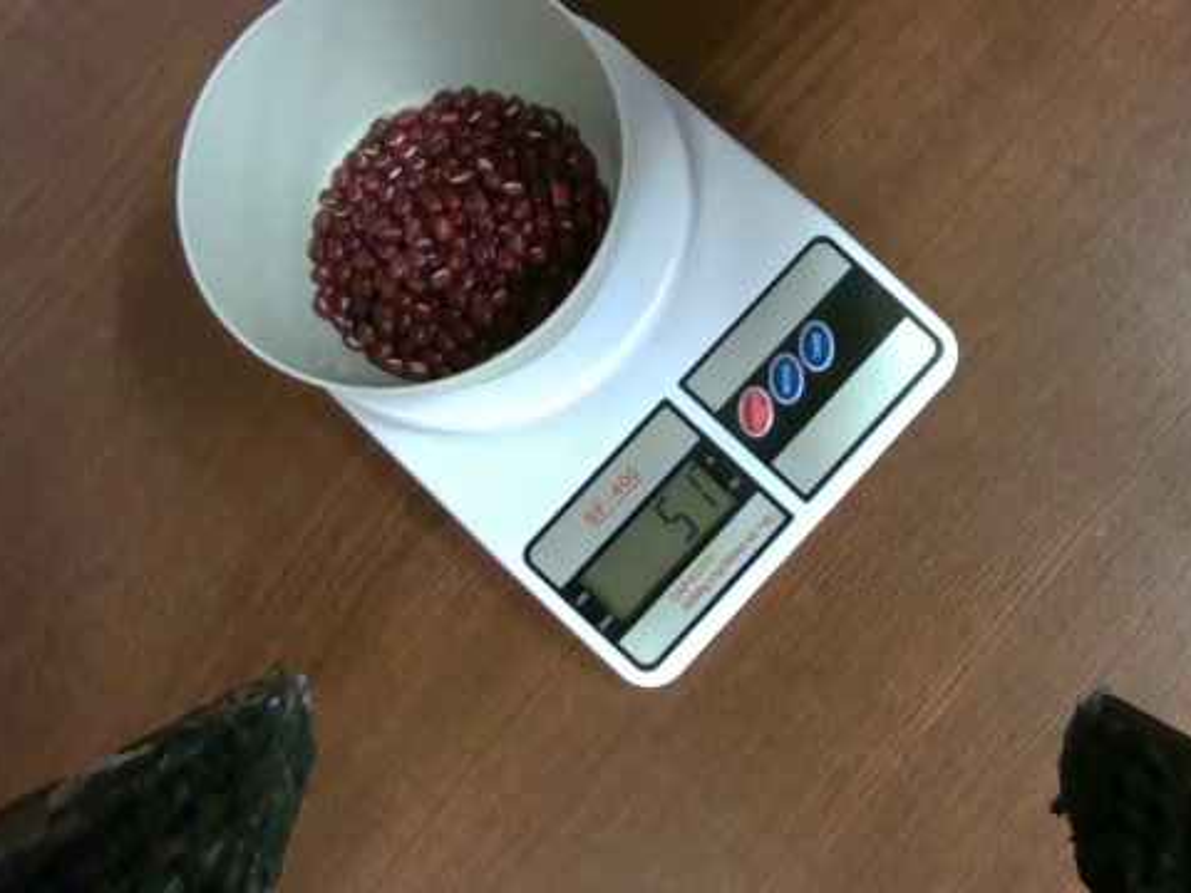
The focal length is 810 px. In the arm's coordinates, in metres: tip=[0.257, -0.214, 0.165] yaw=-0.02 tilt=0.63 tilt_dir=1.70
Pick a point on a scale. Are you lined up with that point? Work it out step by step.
Scale: pixel (641, 467)
Spot straight below the gripper: (752, 639)
Gap right in the picture: about -0.034 m
Gap up in the picture: about 0.053 m
Picture right, in the arm's axes = (cos(yaw), sin(yaw)) = (cos(-0.02), sin(-0.02)) = (1.000, -0.020)
Picture up, in the arm's axes = (-sin(yaw), cos(yaw)) = (0.020, 1.000)
Move = gap right * picture right + gap up * picture up = -0.034 * (1.000, -0.020) + 0.053 * (0.020, 1.000) = (-0.033, 0.054) m
New position = tip + move = (0.257, -0.214) + (-0.033, 0.054) = (0.224, -0.160) m
Distance to move = sqrt((-0.033)^2 + 0.054^2) = 0.063 m
Lined up (within 0.02 m)? 0.063 >= 0.02, so no
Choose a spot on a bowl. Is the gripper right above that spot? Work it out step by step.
Bowl: pixel (333, 63)
Spot straight below the gripper: (752, 639)
Gap right in the picture: about -0.117 m
Gap up in the picture: about 0.165 m
Picture right, in the arm's axes = (cos(yaw), sin(yaw)) = (cos(-0.02), sin(-0.02)) = (1.000, -0.020)
Picture up, in the arm's axes = (-sin(yaw), cos(yaw)) = (0.020, 1.000)
Move = gap right * picture right + gap up * picture up = -0.117 * (1.000, -0.020) + 0.165 * (0.020, 1.000) = (-0.114, 0.167) m
New position = tip + move = (0.257, -0.214) + (-0.114, 0.167) = (0.143, -0.047) m
Distance to move = sqrt((-0.114)^2 + 0.167^2) = 0.202 m
Lined up (within 0.02 m)? 0.202 >= 0.02, so no
